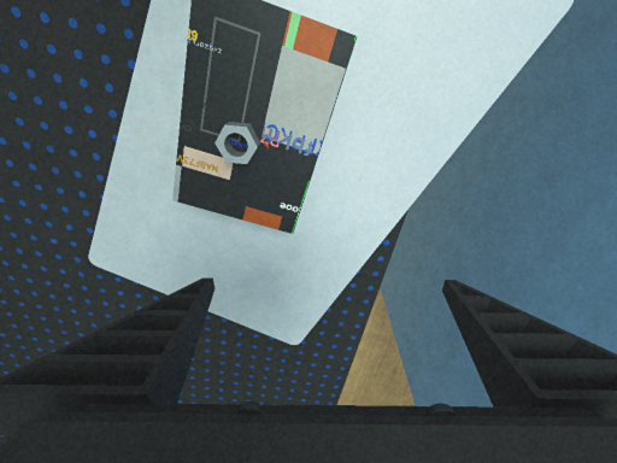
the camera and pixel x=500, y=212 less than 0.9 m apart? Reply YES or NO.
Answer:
YES.
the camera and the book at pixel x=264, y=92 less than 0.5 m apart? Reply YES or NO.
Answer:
YES.
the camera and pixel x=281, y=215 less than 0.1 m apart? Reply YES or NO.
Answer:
NO.
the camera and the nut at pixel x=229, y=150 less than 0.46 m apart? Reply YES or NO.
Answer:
YES.
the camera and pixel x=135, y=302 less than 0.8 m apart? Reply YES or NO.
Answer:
YES.
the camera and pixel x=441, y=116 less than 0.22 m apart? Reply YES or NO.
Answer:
NO.
